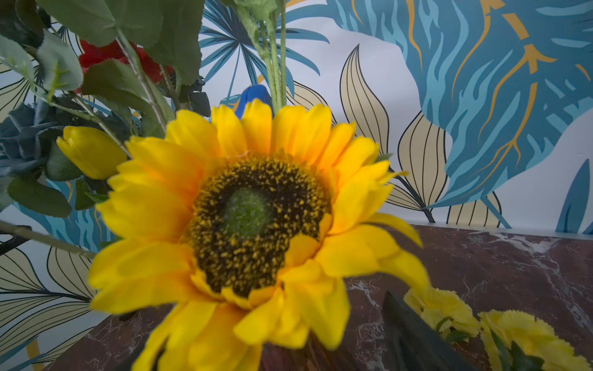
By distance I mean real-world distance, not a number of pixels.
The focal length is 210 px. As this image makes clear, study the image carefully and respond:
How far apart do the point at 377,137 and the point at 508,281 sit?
28.9 centimetres

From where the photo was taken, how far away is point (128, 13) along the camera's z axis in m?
0.140

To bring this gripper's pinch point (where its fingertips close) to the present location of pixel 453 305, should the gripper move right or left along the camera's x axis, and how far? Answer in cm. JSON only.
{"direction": "right", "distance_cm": 18.2}

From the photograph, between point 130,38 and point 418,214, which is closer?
point 130,38

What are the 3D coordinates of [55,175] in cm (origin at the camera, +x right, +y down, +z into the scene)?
(-21.1, -0.6, 18.6)

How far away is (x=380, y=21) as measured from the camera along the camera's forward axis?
0.358m

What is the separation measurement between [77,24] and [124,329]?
54.3cm

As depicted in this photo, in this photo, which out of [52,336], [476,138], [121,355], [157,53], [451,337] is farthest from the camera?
[52,336]

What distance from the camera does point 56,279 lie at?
0.491 metres

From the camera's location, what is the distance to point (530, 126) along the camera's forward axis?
30.7cm

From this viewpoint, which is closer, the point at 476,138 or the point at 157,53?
the point at 157,53

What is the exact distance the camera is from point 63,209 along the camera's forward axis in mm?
182

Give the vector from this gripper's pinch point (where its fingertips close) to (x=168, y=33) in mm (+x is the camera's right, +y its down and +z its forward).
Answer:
(-105, -168, 81)

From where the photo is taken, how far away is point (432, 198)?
0.424 metres

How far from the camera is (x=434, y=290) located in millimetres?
245

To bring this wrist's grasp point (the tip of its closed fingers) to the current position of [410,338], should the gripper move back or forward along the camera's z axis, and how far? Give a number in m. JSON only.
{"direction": "back", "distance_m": 0.022}

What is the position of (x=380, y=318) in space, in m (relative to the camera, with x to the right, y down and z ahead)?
(0.125, 0.177, 0.292)

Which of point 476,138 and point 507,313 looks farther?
point 476,138

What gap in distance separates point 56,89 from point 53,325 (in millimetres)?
632

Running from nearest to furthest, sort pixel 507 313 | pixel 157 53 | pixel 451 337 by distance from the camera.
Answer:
pixel 157 53 < pixel 507 313 < pixel 451 337

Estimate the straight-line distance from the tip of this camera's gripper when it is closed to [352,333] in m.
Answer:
0.252

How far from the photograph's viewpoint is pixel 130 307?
0.063m

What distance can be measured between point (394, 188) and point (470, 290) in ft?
0.716

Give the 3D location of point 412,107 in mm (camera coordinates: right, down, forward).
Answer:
(223, -129, 383)

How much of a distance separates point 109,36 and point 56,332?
27.59 inches

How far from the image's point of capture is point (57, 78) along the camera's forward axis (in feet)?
0.495

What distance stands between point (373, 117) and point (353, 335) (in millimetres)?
361
